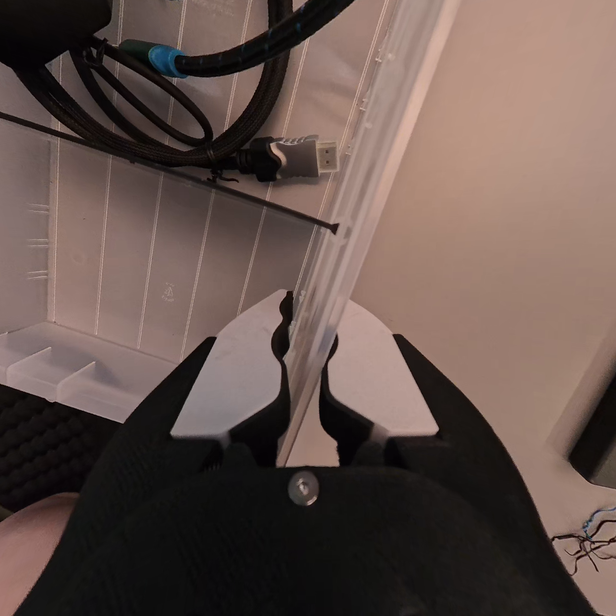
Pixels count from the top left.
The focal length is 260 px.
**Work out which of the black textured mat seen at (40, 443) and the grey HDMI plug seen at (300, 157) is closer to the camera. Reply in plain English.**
Checking the black textured mat seen at (40, 443) against the grey HDMI plug seen at (300, 157), the one with less depth is the grey HDMI plug.

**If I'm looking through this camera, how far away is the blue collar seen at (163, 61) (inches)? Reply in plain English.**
The depth of the blue collar seen at (163, 61) is 4.8 in.

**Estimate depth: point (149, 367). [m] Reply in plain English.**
The depth of point (149, 367) is 0.197 m.

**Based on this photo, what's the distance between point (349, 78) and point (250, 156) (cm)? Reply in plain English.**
From point (349, 78) to point (250, 156) it is 7.1 cm.

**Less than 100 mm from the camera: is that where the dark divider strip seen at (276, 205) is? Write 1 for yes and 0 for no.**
0

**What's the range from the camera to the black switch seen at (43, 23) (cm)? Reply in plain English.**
The distance from the camera to the black switch seen at (43, 23) is 9.4 cm.

